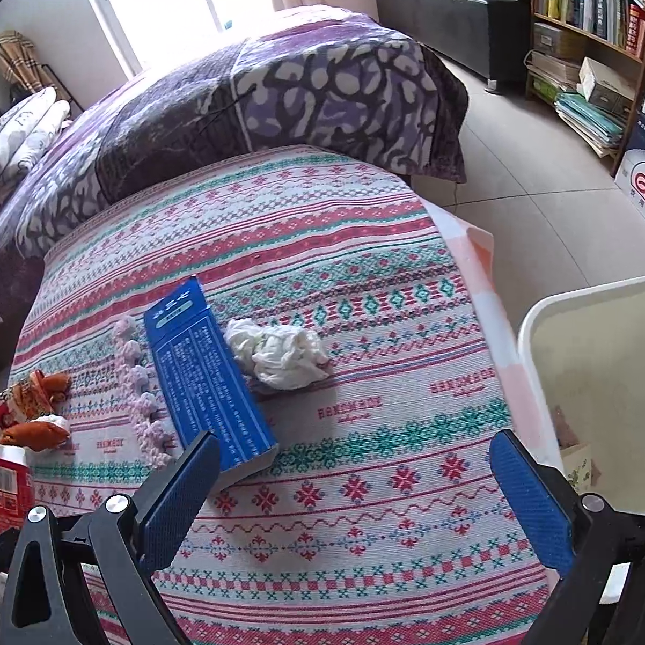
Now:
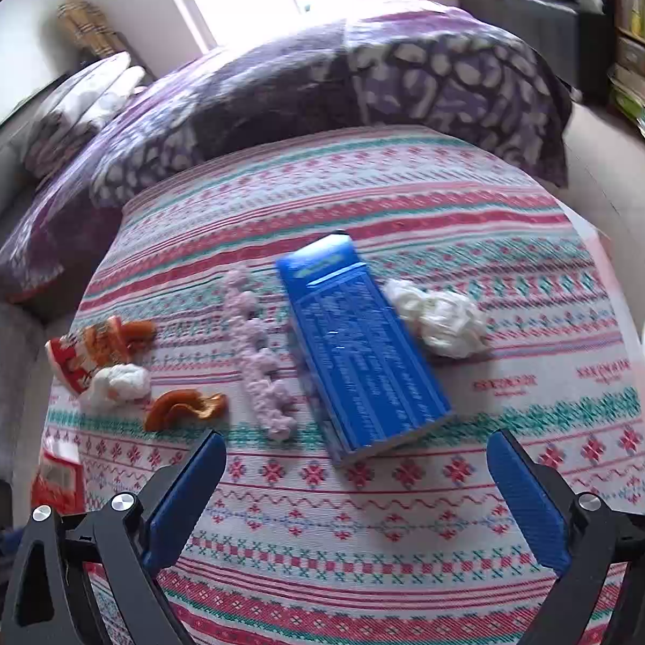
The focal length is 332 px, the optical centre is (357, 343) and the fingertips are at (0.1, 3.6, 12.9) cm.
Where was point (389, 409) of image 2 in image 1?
[224, 446]
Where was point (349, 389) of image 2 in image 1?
[193, 429]
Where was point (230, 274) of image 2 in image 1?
[117, 325]
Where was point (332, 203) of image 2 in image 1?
[201, 243]
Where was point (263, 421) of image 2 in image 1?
[146, 459]
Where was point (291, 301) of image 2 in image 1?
[152, 350]
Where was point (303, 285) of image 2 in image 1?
[161, 333]
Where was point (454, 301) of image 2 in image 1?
[282, 335]
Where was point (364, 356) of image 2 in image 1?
[204, 397]
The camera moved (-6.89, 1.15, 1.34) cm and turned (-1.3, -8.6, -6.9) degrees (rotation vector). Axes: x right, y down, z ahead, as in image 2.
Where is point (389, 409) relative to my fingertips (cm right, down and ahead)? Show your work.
Same point in image 1: (224, 446)
Lens distortion: too large to triangulate
Estimated depth: about 16.0 cm
Right of the camera = (x - centre x) * depth / focal length = (389 - 357) * 16.0 / 332 = 1.5 cm
Down from the camera = (y - centre y) * depth / focal length = (409 - 343) * 16.0 / 332 = 3.2 cm
From the fingertips = (right, down, depth) - fingertips = (1.5, 3.2, 16.0) - (0.1, 3.6, 12.9) = (1.4, -0.4, 3.1) cm
Is that point where the fingertips would close? no
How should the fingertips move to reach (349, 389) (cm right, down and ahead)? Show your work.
Same point in image 1: (193, 429)
Lens distortion: too large to triangulate
Estimated depth: about 17.0 cm
Right of the camera = (x - centre x) * depth / focal length = (349 - 357) * 17.0 / 332 = -0.4 cm
Down from the camera = (y - centre y) * depth / focal length = (389 - 343) * 17.0 / 332 = 2.4 cm
From the fingertips = (right, down, depth) - fingertips = (-0.4, 2.4, 17.0) - (0.1, 3.6, 12.9) = (-0.5, -1.2, 4.1) cm
Is that point where the fingertips would close? no
